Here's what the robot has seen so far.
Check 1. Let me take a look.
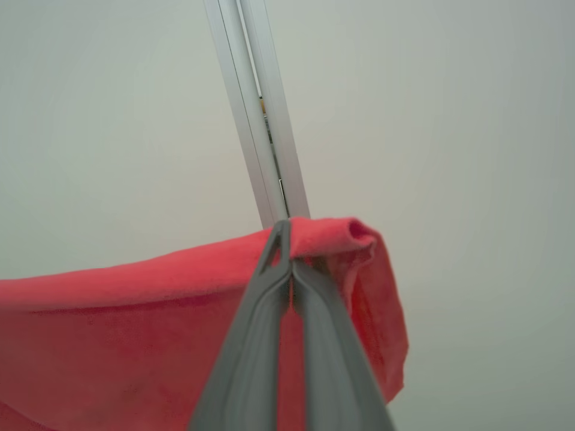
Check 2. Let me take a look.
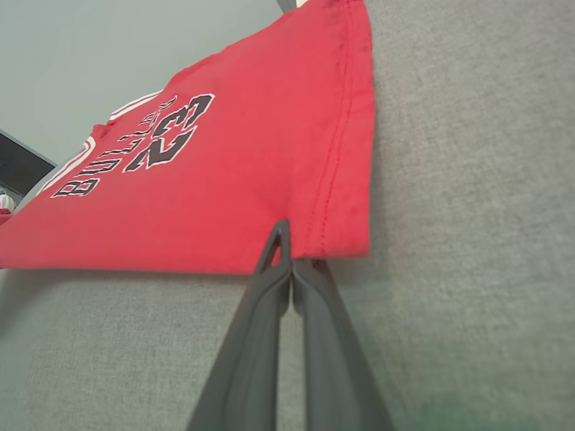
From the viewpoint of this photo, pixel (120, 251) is 0.171 m away.
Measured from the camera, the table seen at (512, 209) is 0.095 m away.
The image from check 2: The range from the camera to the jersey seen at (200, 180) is 0.172 m.
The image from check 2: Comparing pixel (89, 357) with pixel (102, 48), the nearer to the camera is pixel (89, 357).
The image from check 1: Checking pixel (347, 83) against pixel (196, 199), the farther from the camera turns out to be pixel (196, 199).
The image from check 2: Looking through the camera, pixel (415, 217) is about 0.111 m away.
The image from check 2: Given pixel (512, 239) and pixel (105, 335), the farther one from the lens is pixel (105, 335).
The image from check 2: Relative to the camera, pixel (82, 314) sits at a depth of 0.195 m.
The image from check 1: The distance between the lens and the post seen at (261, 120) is 0.387 m.
